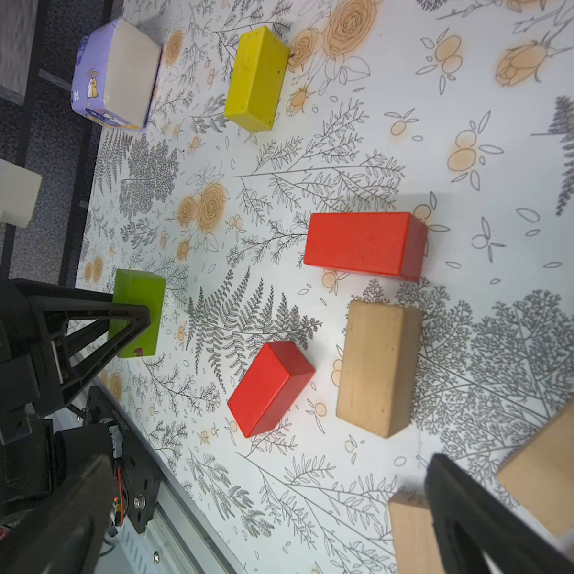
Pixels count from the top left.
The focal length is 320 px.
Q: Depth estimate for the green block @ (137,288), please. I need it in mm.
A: 241 millimetres
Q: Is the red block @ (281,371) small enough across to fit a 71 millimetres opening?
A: Yes
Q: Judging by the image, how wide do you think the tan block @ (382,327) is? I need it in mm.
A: 36 millimetres
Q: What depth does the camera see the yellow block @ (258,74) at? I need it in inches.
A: 10 inches
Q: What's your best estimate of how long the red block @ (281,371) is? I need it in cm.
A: 6 centimetres
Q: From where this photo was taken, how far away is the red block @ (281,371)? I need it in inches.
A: 8 inches
